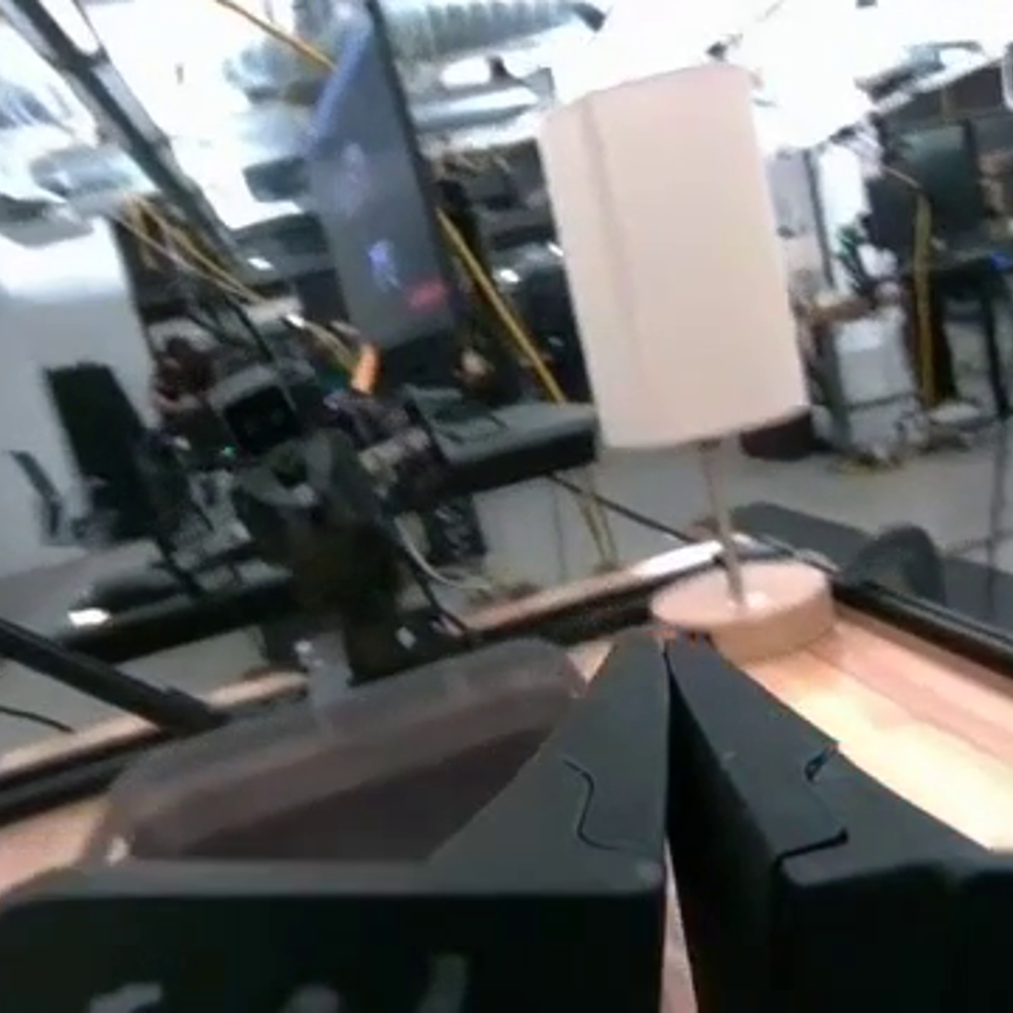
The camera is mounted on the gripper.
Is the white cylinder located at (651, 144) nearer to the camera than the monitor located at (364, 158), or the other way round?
white cylinder

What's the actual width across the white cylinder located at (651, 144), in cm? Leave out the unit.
14.7

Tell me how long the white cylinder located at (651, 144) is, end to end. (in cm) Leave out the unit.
23.5

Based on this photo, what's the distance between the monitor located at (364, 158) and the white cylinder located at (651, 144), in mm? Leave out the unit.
720

